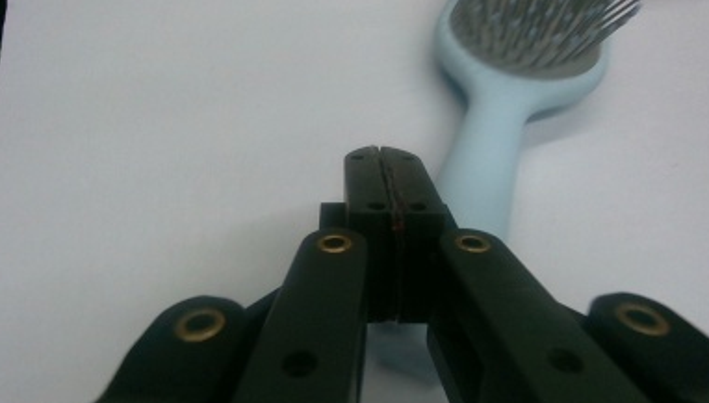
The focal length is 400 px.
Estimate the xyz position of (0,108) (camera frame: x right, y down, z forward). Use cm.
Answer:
(-14.1, -3.7, 16.2)

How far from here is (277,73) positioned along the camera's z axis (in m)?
0.176

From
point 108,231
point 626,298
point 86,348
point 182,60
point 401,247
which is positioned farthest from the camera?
point 182,60

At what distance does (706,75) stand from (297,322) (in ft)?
0.721

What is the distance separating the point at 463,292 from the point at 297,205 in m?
0.082

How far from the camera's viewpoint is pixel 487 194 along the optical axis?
0.402 ft

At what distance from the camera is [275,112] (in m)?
0.163

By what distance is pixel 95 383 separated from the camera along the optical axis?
0.108 metres

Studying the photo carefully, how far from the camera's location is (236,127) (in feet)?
0.520

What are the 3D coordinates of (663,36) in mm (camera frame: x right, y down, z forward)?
(152, -81, 196)

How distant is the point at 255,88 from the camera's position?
171 millimetres

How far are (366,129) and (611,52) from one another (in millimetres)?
127

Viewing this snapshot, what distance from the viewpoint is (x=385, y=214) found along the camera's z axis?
0.284 ft

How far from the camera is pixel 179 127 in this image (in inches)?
6.23

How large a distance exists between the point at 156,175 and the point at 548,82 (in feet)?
0.499

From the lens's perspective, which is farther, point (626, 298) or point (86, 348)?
point (86, 348)

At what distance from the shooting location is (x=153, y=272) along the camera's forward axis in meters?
0.126

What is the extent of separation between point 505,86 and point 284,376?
0.464ft

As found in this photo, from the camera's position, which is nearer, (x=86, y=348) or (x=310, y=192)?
(x=86, y=348)

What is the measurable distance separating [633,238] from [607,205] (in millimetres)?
14

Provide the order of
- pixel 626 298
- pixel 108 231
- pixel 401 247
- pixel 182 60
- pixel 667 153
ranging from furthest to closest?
pixel 182 60
pixel 667 153
pixel 108 231
pixel 401 247
pixel 626 298

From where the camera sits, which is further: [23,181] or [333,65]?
[333,65]

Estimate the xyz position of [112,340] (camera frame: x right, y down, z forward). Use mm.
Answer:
(-69, 40, 114)
